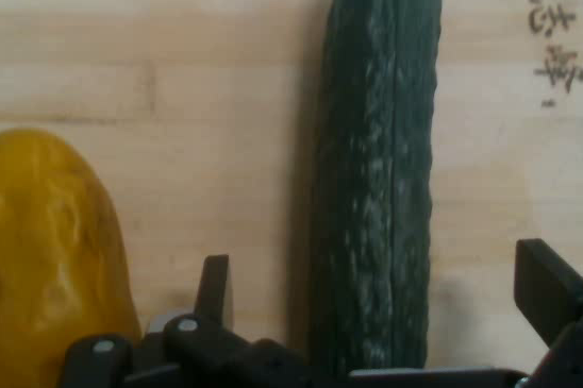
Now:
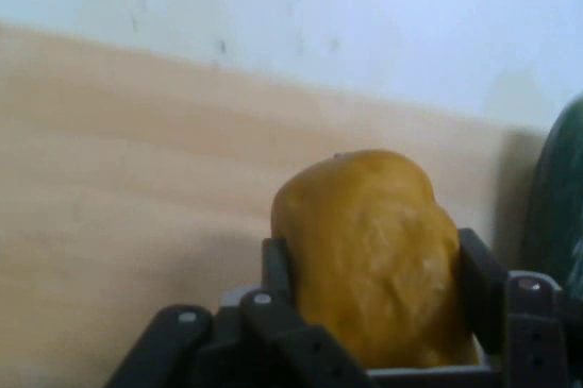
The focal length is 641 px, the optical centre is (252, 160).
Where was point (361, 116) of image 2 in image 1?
out of view
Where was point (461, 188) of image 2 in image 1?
[256, 46]
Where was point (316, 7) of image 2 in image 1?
out of view
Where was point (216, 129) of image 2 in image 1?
out of view
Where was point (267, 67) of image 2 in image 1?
out of view
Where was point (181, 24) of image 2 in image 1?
out of view
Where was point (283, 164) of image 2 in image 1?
[31, 57]
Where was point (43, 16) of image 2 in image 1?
out of view
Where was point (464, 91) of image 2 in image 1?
out of view
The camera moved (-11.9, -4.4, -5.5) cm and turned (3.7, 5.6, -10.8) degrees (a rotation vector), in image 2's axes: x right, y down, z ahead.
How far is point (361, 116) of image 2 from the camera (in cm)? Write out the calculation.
Same point in image 1: out of view, so can't triangulate
Estimated depth: about 32.3 cm
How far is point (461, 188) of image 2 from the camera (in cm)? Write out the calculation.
Same point in image 1: (256, 46)
Lens distortion: small
With the camera's turn undone = (256, 46) rotated by (-3.7, -5.6, 10.8) degrees = (211, 85)
Disparity in x = 211 - 461 = -250 px
Pixels from centre = 211 - 252 = -41 px
Depth = (focal length * move right - pixels from centre * move ahead) / disparity = (641 * (-11.9) - (-41) * (-5.5)) / (-250) = (-7627.9 - 225.5) / (-250) = -7853.4 / (-250) = 31.4 cm
